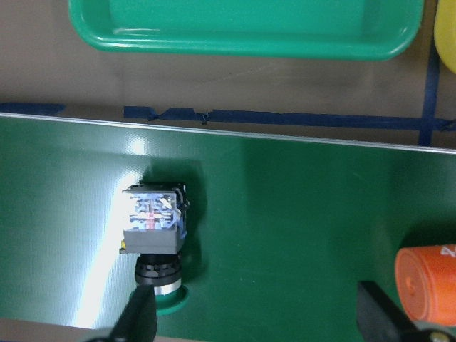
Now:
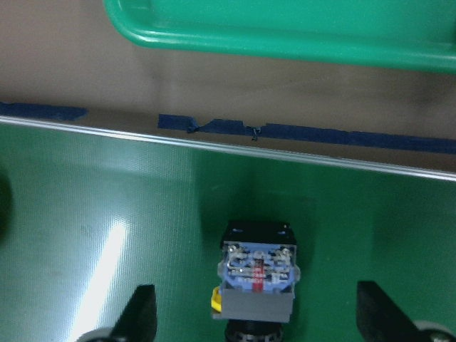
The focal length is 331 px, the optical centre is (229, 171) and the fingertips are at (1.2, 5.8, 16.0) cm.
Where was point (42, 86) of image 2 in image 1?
[26, 87]
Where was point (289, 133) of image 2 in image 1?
[232, 117]
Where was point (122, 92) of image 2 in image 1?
[92, 89]
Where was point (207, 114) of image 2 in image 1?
[164, 104]
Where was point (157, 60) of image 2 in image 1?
[119, 61]
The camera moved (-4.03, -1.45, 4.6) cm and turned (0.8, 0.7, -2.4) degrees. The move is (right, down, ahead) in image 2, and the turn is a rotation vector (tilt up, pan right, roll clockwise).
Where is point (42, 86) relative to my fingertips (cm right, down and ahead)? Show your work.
In image 1: (26, 87)
Lens distortion: small
With the camera's turn undone = (26, 87) rotated by (-0.8, -0.7, 2.4) degrees = (25, 83)
Shift in x = 25 − 42 = -17 px
Pixels from centre = 25 − 229 = -204 px
Depth = (focal length × move right − pixels from centre × move ahead) ÷ shift = (331 × (-4.03) − (-204) × 4.6) ÷ (-17) = (-1333.93 − (-938.4)) ÷ (-17) = -395.53 ÷ (-17) = 23.3 cm
Right of the camera = (x − centre x) × depth ÷ focal length = (42 − 229) × 23.3 ÷ 331 = -13.2 cm
Down from the camera = (y − centre y) × depth ÷ focal length = (86 − 171) × 23.3 ÷ 331 = -6.0 cm
From the fingertips = (right, down, depth) − fingertips = (-13.2, -6.0, 23.3) − (1.2, 5.8, 16.0) = (-14.4, -11.8, 7.3) cm
Between the fingers? no
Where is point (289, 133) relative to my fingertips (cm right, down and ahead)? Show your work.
In image 1: (232, 117)
Lens distortion: small
With the camera's turn undone = (232, 117) rotated by (-0.8, -0.7, 2.4) degrees = (230, 122)
Shift in x = 230 − 289 = -59 px
Pixels from centre = 230 − 229 = 1 px
Depth = (focal length × move right − pixels from centre × move ahead) ÷ shift = (331 × (-4.03) − 1 × 4.6) ÷ (-59) = (-1333.93 − 4.6) ÷ (-59) = -1338.53 ÷ (-59) = 22.7 cm
Right of the camera = (x − centre x) × depth ÷ focal length = (289 − 229) × 22.7 ÷ 331 = 4.1 cm
Down from the camera = (y − centre y) × depth ÷ focal length = (133 − 171) × 22.7 ÷ 331 = -2.6 cm
From the fingertips = (right, down, depth) − fingertips = (4.1, -2.6, 22.7) − (1.2, 5.8, 16.0) = (2.9, -8.4, 6.7) cm
Between the fingers? no
